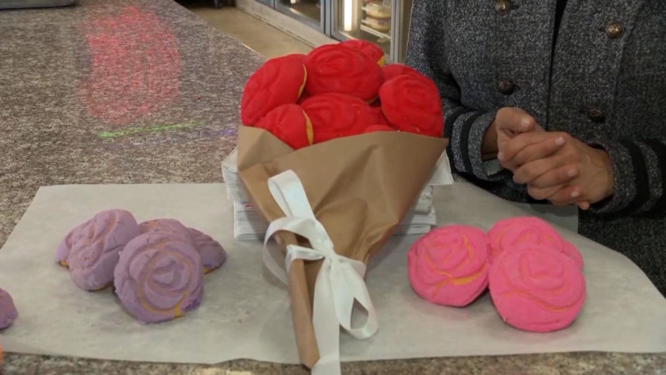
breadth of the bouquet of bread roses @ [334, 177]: 21 cm
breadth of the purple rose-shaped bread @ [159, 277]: 10 cm
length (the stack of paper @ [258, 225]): 27 cm
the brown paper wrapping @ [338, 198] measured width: 21 cm
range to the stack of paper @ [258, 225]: 136 cm
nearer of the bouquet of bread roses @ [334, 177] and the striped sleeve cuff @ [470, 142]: the bouquet of bread roses
